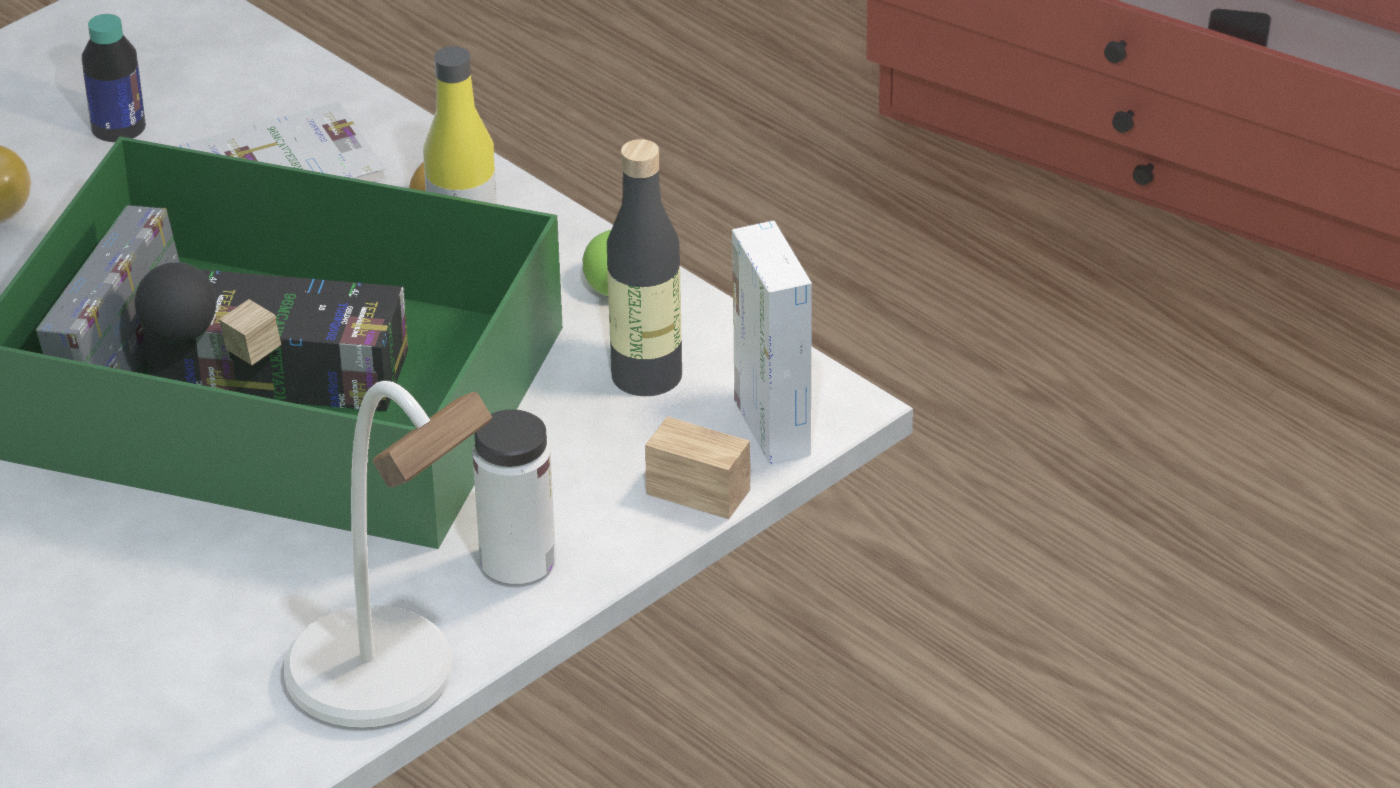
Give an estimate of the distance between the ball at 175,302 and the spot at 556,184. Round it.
6 ft.

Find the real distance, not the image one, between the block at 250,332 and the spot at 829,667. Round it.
4 ft.

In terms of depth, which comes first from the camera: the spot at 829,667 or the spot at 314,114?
The spot at 314,114.

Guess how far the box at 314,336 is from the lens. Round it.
11 ft.

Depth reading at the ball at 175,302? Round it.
10 ft.

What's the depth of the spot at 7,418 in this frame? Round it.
10 ft.

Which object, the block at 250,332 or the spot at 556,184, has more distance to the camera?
The spot at 556,184.

